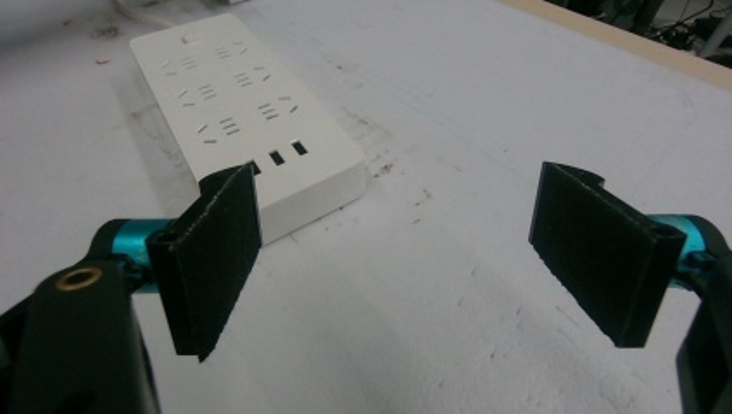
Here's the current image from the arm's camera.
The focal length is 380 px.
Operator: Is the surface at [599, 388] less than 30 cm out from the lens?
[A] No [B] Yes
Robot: B
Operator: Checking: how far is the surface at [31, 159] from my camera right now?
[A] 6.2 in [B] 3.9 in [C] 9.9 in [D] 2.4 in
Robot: C
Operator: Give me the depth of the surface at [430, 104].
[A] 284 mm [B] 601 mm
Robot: A
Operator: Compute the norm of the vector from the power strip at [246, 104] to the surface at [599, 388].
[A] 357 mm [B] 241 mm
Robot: B
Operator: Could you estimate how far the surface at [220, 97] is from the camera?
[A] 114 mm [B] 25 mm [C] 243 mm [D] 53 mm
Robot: C
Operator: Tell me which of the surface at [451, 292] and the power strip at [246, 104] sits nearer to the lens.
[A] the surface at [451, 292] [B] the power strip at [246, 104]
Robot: A
